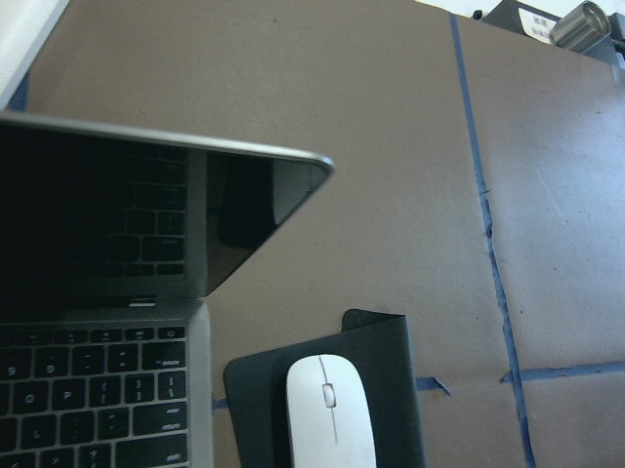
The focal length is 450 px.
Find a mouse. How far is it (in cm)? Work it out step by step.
Pixel: (330, 433)
Edges: (287, 416), (367, 409)
Size in pixels = sqrt((367 - 287)^2 + (416 - 409)^2) = 80 px
Physical size: about 5.7 cm
Distance from the camera = focal length * physical size / size in pixels = 450 * 5.7 / 80 = 32.1 cm
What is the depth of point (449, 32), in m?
0.513
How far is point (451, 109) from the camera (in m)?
0.476
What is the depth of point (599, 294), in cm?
48.4
